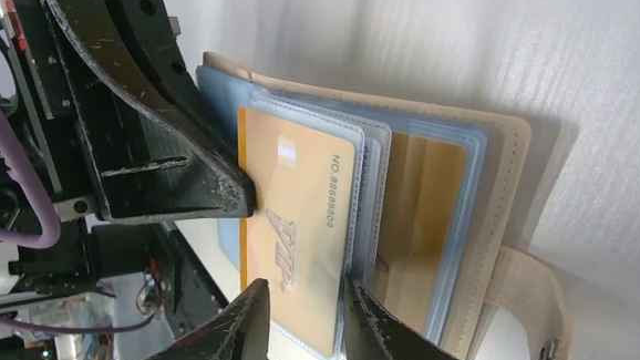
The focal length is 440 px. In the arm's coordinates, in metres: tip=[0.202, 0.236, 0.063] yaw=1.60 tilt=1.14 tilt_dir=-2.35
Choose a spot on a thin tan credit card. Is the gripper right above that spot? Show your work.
Thin tan credit card: pixel (299, 165)
Going straight down, the gripper lands at: (320, 285)
Gap right in the picture ≈ -0.002 m
Gap up in the picture ≈ 0.041 m
Picture right, in the arm's axes = (cos(yaw), sin(yaw)) = (cos(1.60), sin(1.60)) = (-0.029, 1.000)
Picture up, in the arm's axes = (-sin(yaw), cos(yaw)) = (-1.000, -0.029)
Move = gap right × picture right + gap up × picture up = -0.002 × (-0.029, 1.000) + 0.041 × (-1.000, -0.029) = (-0.041, -0.003) m
Goal = tip + move = (0.202, 0.236) + (-0.041, -0.003) = (0.161, 0.233) m
Distance to move = √((-0.041)² + (-0.003)²) = 0.041 m
Lined up (within 0.02 m)? 0.041 ≥ 0.02, so no
